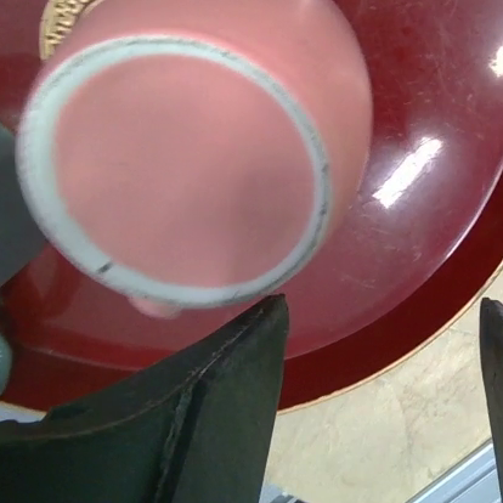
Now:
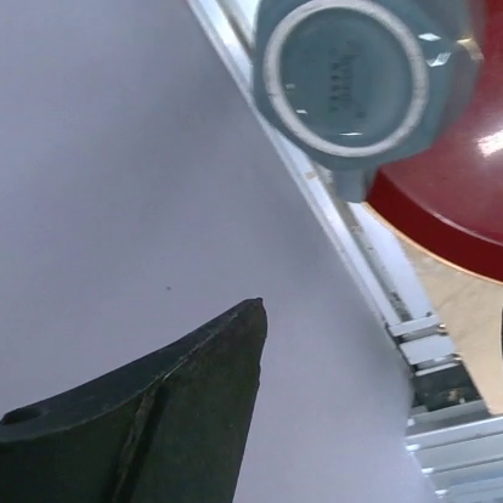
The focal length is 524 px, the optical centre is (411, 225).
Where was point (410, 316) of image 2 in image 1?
hidden
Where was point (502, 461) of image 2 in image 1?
out of view
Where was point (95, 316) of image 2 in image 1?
out of view
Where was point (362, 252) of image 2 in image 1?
hidden
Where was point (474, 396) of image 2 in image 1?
out of view
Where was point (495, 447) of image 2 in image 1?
out of view
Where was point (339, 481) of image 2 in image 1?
out of view
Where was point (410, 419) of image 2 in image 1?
out of view
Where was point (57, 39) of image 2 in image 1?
out of view
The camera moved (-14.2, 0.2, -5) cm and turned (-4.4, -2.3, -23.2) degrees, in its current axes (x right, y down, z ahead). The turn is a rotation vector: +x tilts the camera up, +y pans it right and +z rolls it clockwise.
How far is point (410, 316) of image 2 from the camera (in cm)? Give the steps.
Match in image 1: hidden, so can't triangulate
Depth by eye: about 36.9 cm
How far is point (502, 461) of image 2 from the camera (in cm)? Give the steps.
Match in image 1: out of view, so can't triangulate
Depth by eye: about 40.1 cm
